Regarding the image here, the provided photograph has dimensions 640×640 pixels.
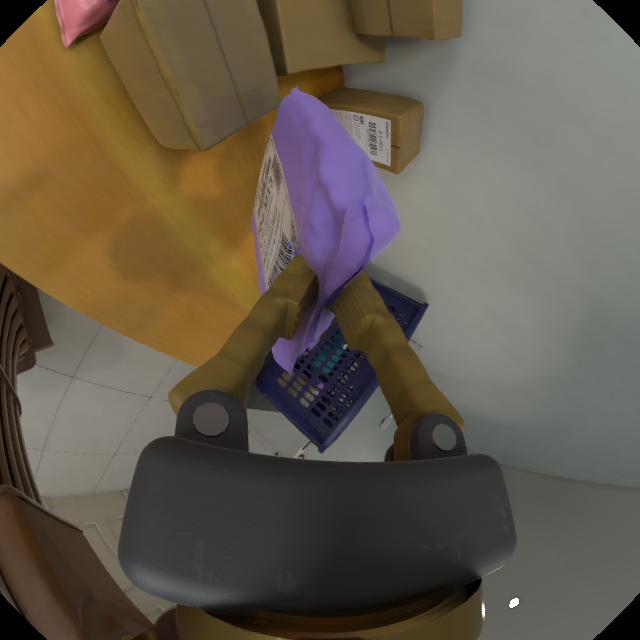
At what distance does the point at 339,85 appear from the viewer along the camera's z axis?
294 mm

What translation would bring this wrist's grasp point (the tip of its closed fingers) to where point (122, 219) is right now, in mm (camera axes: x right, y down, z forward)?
(-211, -84, 62)

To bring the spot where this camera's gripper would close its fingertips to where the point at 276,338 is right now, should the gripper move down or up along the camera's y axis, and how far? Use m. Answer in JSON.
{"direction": "down", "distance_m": 0.030}

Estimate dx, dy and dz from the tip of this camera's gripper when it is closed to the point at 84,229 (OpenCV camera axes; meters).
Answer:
(-0.237, -0.067, 0.029)

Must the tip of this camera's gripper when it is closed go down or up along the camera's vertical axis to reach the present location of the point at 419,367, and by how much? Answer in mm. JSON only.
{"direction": "down", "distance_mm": 40}

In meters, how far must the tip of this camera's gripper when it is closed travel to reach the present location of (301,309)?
0.04

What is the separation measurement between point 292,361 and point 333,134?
0.13m

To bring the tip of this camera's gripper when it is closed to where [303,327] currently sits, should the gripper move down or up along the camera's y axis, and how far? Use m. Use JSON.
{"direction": "down", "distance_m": 0.027}

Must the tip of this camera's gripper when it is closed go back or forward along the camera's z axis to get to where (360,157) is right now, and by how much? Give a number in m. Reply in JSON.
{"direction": "back", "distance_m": 0.052}

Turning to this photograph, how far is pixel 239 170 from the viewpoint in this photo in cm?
28.3

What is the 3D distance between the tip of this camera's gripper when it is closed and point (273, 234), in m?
0.04

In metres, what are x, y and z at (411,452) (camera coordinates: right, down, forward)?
(0.026, 0.038, 0.063)

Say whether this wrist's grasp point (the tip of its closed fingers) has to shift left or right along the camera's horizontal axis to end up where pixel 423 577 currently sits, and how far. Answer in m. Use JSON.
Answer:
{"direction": "right", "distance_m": 0.016}

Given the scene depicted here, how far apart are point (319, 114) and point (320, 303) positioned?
0.10 meters

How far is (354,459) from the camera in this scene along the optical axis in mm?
2405

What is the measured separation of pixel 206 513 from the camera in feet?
0.10

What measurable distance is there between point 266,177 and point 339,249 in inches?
5.11

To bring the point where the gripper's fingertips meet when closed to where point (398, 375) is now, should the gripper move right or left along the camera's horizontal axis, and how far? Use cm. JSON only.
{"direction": "right", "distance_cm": 2.5}

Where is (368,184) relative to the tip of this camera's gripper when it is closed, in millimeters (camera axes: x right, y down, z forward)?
(13, -21, -61)

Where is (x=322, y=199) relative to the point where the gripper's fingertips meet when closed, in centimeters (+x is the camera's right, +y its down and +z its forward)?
(-0.2, -1.5, -6.1)
